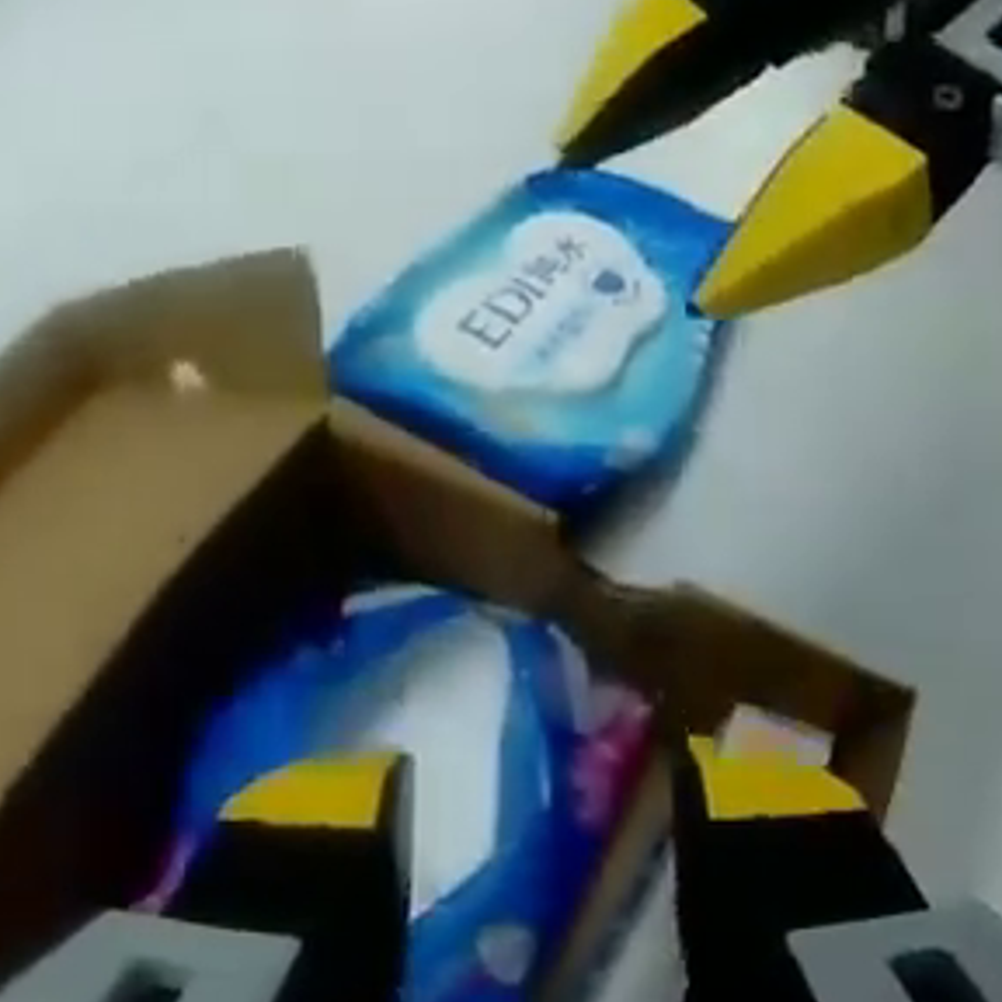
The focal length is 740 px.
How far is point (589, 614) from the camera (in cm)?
17.0
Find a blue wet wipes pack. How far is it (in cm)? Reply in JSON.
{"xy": [537, 346], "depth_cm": 26.1}
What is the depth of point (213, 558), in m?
0.148
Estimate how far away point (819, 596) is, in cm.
25.2
